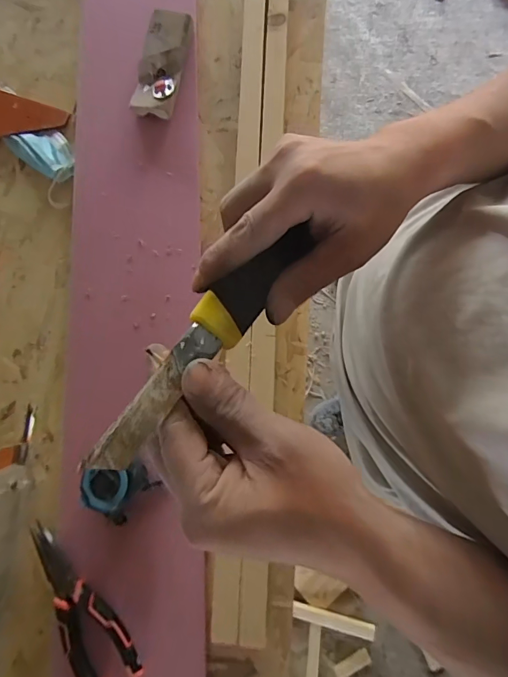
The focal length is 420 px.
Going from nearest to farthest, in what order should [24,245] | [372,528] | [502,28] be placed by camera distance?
[372,528]
[24,245]
[502,28]

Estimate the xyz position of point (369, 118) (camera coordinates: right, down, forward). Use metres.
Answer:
(0.403, -0.772, 1.304)

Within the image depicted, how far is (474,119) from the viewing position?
224mm

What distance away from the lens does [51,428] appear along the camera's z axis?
1.859 ft

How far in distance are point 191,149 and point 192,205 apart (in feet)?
0.27

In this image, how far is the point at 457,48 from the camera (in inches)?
49.93

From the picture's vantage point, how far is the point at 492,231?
224mm

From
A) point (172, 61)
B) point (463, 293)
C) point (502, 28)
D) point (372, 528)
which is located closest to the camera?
point (372, 528)

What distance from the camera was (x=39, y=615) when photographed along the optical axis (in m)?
0.57

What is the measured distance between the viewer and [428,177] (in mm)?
226

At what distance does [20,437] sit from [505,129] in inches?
23.80

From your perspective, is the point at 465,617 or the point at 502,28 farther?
the point at 502,28

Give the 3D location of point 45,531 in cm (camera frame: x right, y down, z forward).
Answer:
(-23.1, 20.6, 54.2)

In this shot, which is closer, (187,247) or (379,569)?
(379,569)

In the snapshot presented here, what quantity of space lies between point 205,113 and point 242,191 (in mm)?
397

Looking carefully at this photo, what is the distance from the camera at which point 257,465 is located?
203 mm

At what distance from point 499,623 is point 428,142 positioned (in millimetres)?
253

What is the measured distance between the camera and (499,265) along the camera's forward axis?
21.1cm

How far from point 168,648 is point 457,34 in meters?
1.79

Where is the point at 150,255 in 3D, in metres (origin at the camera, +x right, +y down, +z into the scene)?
(-0.132, -0.113, 0.538)

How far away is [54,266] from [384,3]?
1537mm

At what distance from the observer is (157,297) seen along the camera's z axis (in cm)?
53.0
